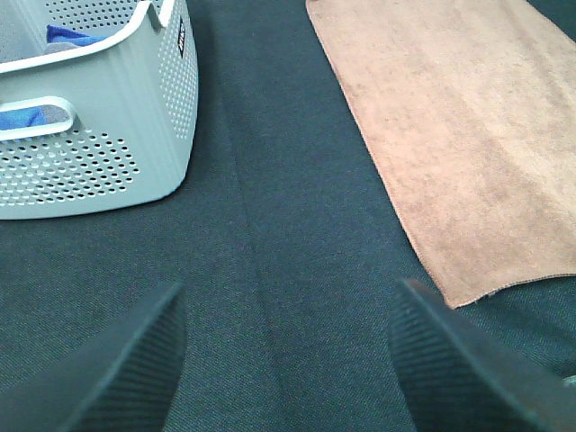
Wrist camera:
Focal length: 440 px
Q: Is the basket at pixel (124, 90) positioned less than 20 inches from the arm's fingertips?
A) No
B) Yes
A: B) Yes
